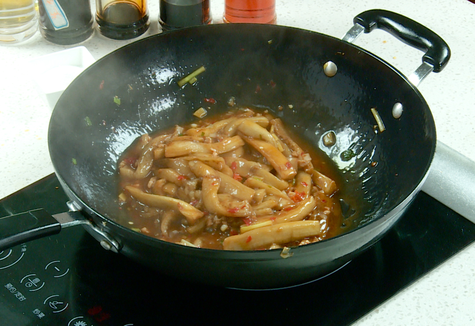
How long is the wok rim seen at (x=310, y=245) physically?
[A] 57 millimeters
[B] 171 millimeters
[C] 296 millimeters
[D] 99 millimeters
[C]
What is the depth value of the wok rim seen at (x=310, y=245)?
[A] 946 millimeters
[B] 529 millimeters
[B]
